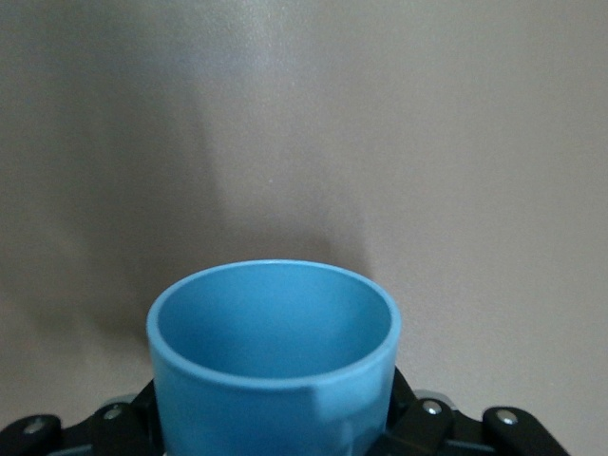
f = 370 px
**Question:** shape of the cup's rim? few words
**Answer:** round, circular

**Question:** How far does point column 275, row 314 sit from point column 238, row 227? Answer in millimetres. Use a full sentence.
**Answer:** The actual distance between point column 238, row 227 and point column 275, row 314 is close to 44 mm.

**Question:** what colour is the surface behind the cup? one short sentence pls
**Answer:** The surface is a plain grey.

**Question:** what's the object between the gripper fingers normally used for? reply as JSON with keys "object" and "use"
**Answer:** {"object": "cup", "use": "holding drinks"}

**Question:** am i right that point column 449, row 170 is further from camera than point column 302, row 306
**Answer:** yes

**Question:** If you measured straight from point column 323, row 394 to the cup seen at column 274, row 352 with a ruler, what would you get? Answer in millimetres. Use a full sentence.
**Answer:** A string stretched from point column 323, row 394 to the cup seen at column 274, row 352 would measure 68 mm.

